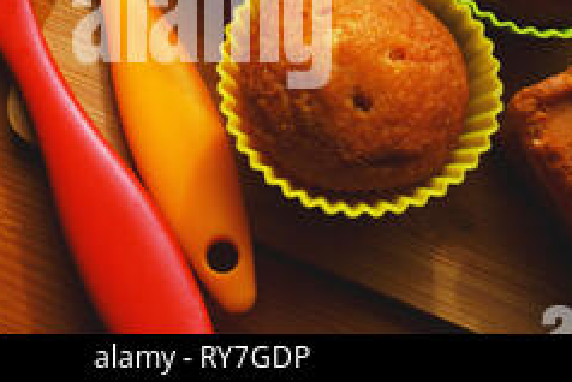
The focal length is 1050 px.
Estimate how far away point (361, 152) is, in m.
0.250
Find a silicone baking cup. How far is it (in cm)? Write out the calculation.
Position in the image: (443, 13)
Opposite edges: (224, 39), (498, 111)
Apparent size = √((498 − 224)² + (111 − 39)²) = 283 px
Real size ≈ 7.3 cm
Depth = focal length × real size ÷ apparent size = 1050 × 7.3 ÷ 283 = 27.1 cm
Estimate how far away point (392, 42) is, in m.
0.255
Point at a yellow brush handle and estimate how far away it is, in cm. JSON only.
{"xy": [159, 90], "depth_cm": 28.2}
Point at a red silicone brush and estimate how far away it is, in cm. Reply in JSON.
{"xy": [78, 157], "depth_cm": 27.6}
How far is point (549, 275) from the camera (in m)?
0.274
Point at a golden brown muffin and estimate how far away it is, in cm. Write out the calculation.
Position in the image: (361, 97)
Opposite edges: (258, 150), (455, 46)
Apparent size = √((455 − 258)² + (150 − 46)²) = 223 px
Real size ≈ 5.4 cm
Depth = focal length × real size ÷ apparent size = 1050 × 5.4 ÷ 223 = 25.4 cm
